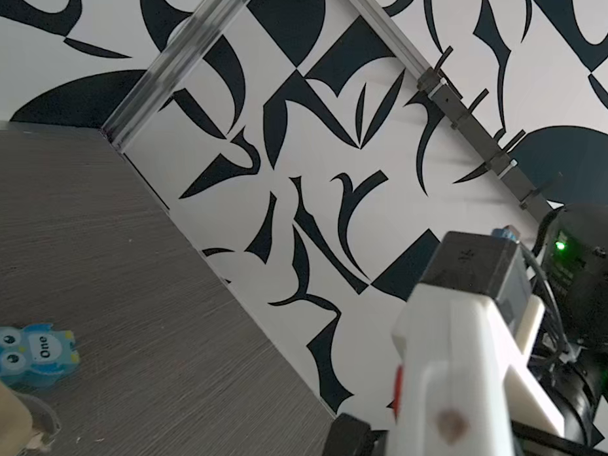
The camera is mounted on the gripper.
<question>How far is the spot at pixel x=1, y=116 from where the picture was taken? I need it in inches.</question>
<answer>The depth is 29.3 in.</answer>
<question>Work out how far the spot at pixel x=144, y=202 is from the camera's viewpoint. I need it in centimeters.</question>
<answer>Approximately 78.4 cm.</answer>
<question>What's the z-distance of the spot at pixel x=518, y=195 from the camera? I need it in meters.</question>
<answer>About 0.592 m from the camera.</answer>
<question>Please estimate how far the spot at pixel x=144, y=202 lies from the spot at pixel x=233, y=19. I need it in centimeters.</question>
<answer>Around 31.0 cm.</answer>
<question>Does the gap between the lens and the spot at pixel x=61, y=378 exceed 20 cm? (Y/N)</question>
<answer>Y</answer>
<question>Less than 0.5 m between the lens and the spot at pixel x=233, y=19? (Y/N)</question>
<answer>N</answer>
